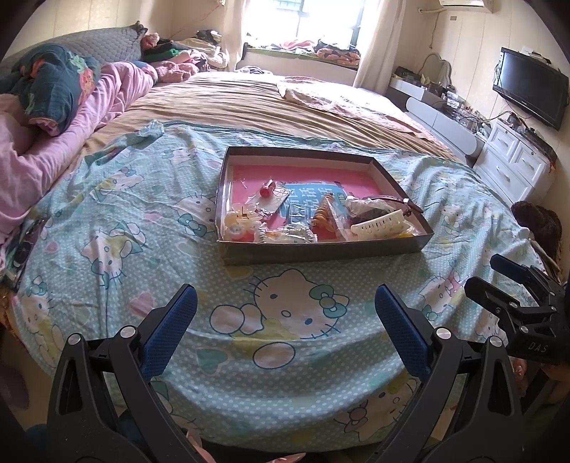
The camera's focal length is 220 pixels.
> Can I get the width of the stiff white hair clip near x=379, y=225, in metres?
~0.029 m
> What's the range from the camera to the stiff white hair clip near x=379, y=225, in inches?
~10.4 in
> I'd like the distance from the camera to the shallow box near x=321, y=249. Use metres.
~0.240 m
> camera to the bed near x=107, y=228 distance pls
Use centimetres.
~23.5 cm
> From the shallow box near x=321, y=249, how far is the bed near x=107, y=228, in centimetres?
~29.1 cm
